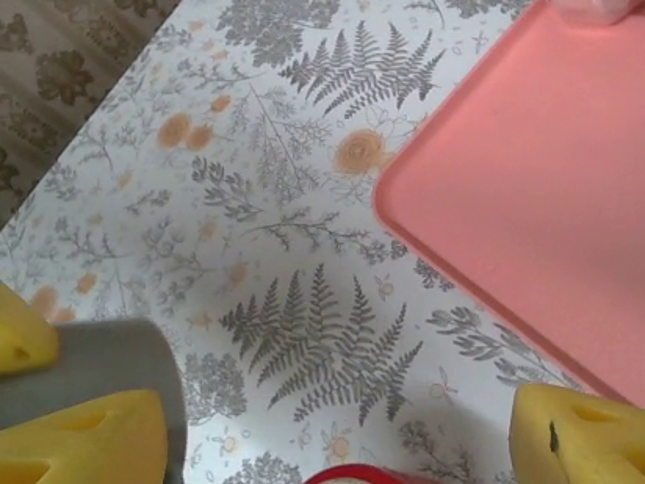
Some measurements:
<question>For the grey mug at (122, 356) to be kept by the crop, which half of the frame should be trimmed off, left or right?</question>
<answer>right</answer>
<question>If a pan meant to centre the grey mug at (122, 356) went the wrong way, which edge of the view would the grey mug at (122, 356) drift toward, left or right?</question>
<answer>left</answer>
